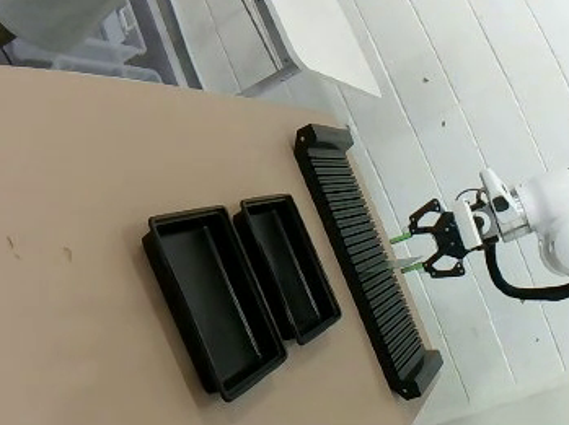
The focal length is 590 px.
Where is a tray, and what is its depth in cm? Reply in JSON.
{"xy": [193, 248], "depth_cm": 62.1}
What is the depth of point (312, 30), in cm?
132.5
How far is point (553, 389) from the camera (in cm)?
198.2
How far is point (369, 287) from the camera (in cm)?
96.4
